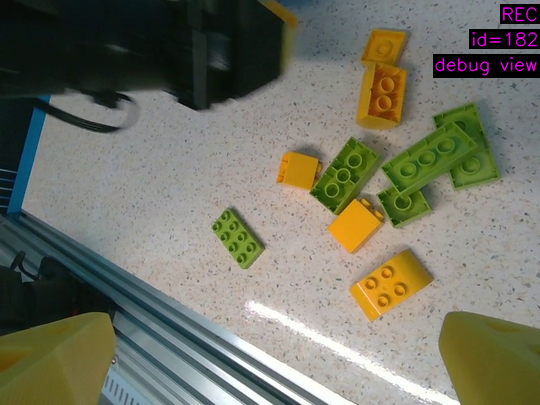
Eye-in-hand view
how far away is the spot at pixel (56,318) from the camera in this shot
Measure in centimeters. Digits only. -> 45.2
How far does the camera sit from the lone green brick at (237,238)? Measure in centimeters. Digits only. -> 35.5
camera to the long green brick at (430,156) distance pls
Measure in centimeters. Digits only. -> 25.7
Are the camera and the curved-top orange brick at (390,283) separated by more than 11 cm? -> Yes.
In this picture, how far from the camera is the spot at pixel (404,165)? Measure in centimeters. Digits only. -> 26.2
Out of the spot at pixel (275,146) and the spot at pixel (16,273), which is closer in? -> spot at pixel (275,146)
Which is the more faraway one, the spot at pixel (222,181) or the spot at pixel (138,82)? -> spot at pixel (222,181)
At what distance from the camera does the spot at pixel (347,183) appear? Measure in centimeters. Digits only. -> 29.4
